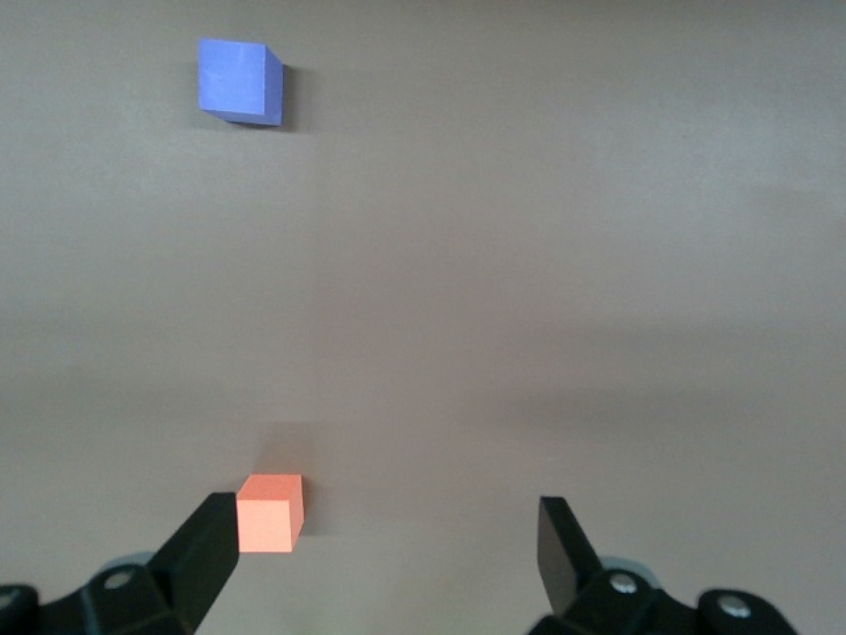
Shifting the gripper to the camera's right: is that moving closer to the orange block @ (x=269, y=502)?
no
If this picture were rotated 90 degrees clockwise, which of the blue block @ (x=239, y=72) or the orange block @ (x=269, y=502) would be further left?
the orange block
